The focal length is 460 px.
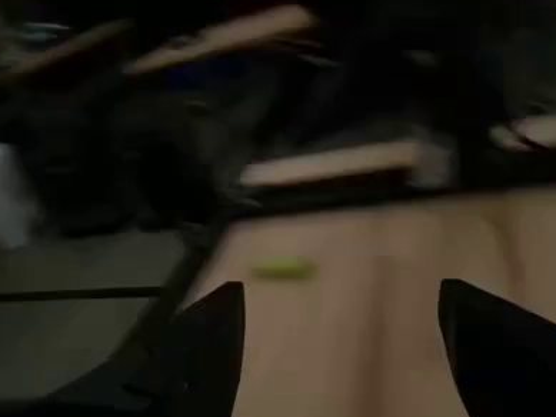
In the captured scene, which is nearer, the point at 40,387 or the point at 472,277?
the point at 472,277

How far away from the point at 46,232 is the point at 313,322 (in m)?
3.257

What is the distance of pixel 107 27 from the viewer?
3534 millimetres

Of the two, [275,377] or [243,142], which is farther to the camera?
[243,142]

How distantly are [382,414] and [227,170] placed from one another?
268.1 cm

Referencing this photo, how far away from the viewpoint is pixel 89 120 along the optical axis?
3314 millimetres

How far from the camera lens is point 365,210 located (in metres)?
0.642

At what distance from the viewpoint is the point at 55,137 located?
3137mm

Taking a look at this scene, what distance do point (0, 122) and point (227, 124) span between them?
152.1 cm

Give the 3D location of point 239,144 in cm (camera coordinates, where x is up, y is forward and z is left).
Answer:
(43.7, 322.3, 26.2)

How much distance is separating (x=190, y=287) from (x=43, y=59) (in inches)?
122.43

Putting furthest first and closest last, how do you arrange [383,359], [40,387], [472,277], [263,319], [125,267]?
[125,267]
[40,387]
[263,319]
[472,277]
[383,359]

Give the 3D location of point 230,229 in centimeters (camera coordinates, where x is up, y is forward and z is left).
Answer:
(-3.2, 72.2, 7.2)

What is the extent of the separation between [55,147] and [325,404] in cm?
296.8

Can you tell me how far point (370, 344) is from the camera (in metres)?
0.441

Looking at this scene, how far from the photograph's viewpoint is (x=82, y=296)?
7.926ft

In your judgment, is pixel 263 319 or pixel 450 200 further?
pixel 450 200

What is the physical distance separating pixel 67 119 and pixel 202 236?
2942 millimetres

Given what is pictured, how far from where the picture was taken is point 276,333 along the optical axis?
0.499 meters

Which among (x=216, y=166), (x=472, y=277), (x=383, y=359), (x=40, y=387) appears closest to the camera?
(x=383, y=359)

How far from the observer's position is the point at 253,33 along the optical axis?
269.2 centimetres

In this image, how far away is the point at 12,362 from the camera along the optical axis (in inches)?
84.10

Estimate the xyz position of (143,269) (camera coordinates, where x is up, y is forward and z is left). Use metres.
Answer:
(-0.319, 2.452, 0.701)
